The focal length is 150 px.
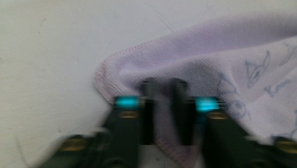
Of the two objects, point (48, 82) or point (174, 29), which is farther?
point (174, 29)

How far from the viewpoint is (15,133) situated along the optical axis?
0.311ft

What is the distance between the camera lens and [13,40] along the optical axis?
0.131m

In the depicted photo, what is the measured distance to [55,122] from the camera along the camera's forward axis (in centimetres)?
10.0

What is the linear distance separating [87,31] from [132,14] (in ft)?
0.165

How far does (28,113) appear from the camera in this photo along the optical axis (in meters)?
0.102

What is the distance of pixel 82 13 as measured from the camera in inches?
6.13

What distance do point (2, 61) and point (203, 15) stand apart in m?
0.194

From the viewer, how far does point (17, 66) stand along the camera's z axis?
119 mm

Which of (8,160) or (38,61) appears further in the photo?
(38,61)

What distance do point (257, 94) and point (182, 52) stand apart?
75mm

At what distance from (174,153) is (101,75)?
0.221ft

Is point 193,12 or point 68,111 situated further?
point 193,12

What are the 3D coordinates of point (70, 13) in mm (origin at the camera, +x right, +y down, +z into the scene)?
(-80, -72, 154)

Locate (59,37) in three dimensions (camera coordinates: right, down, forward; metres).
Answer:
(-0.081, -0.042, 0.137)

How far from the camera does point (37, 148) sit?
9.2 cm

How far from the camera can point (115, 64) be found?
11.3cm
